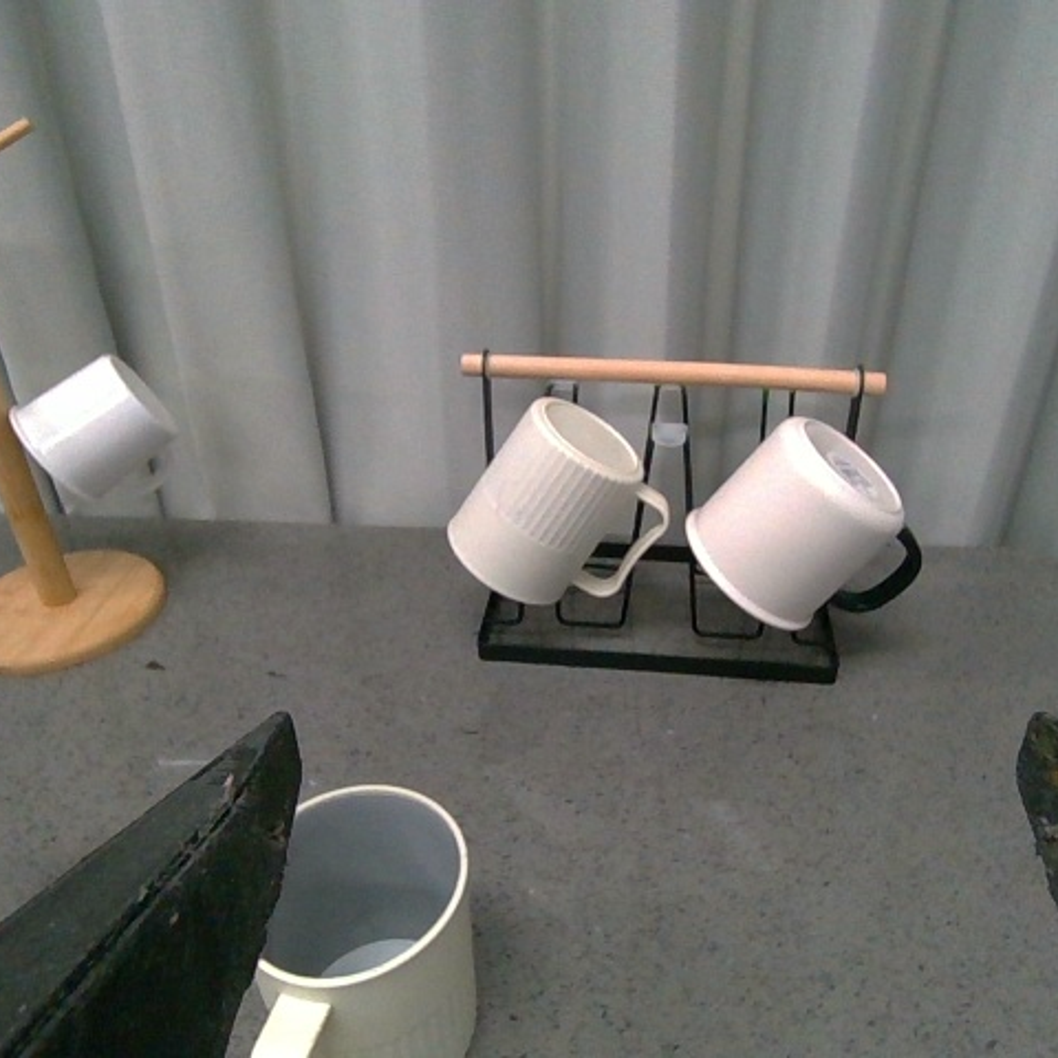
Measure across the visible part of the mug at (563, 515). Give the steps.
Real size ≈ 11.6 cm
Opposite edges: (506, 597), (621, 435)
Size in the image = √((621 - 506)² + (597 - 435)²) = 199 px
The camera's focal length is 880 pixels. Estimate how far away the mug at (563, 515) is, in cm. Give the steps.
Depth = focal length × real size / size in the image = 880 × 11.6 / 199 = 51.3 cm
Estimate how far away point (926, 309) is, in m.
0.629
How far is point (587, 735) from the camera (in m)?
0.500
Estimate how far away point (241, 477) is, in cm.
69.0
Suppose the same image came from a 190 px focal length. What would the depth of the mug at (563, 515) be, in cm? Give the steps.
Depth = focal length × real size / size in the image = 190 × 11.6 / 199 = 11.1 cm
